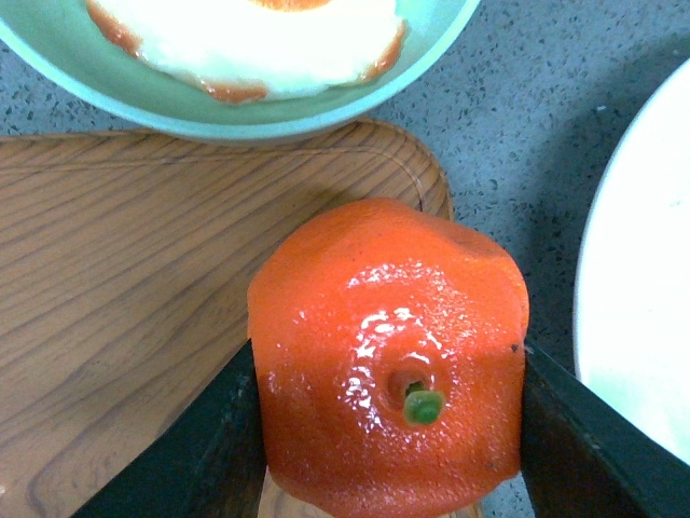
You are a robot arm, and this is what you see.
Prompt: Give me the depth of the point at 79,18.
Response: 4.4 inches

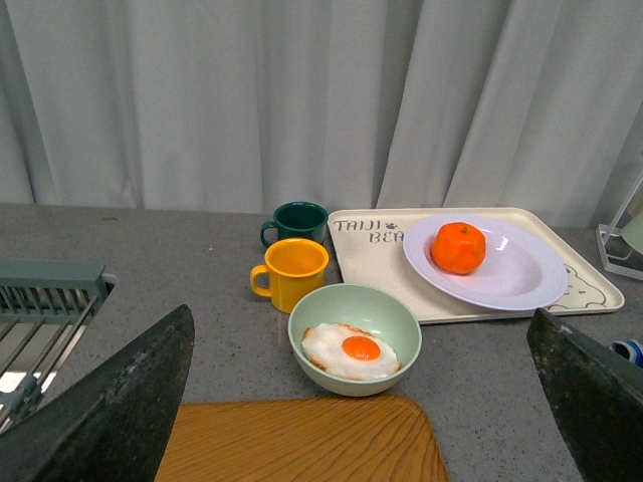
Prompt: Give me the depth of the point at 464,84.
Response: 23.5 inches

